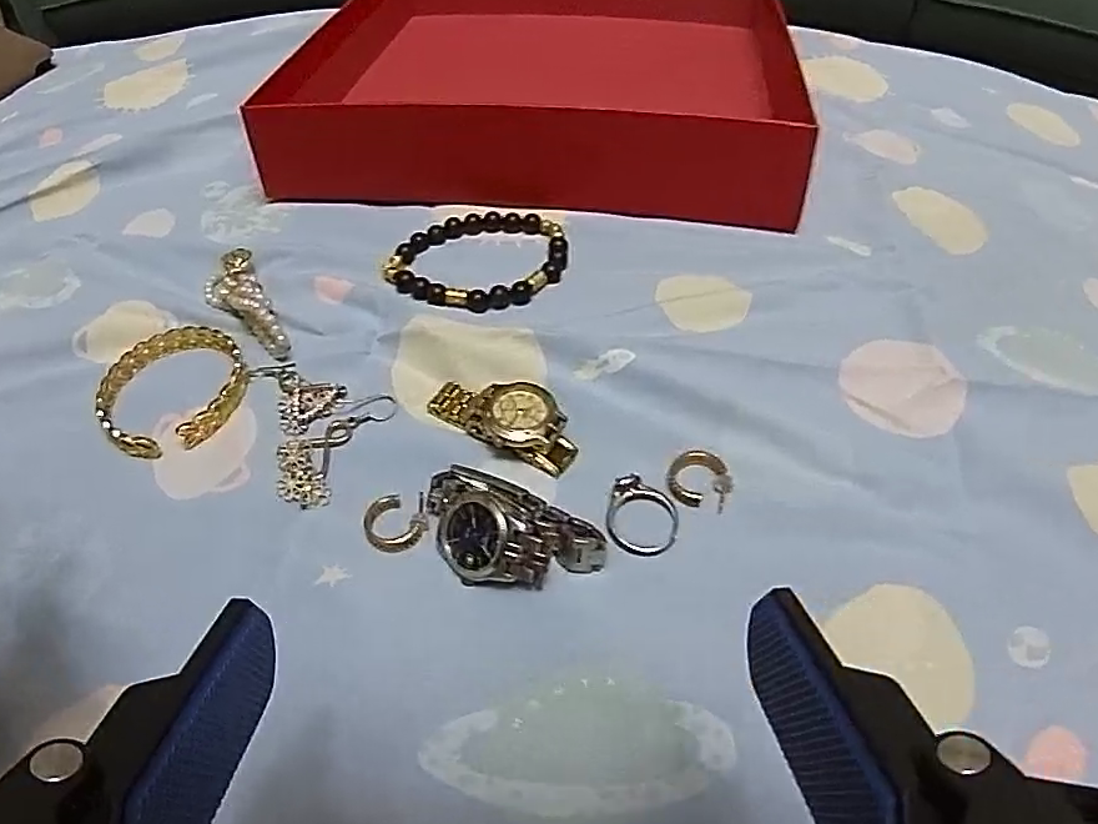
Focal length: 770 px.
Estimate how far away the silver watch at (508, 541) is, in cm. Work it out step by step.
Actual size: about 2.7 cm
Edges: (489, 583), (531, 494)
Apparent size = sqrt((531 - 489)^2 + (583 - 494)^2) = 98 px
Distance = focal length * actual size / apparent size = 770 * 2.7 / 98 = 21.2 cm
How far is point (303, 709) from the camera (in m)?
0.179
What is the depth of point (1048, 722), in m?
0.153
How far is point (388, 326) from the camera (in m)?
0.271
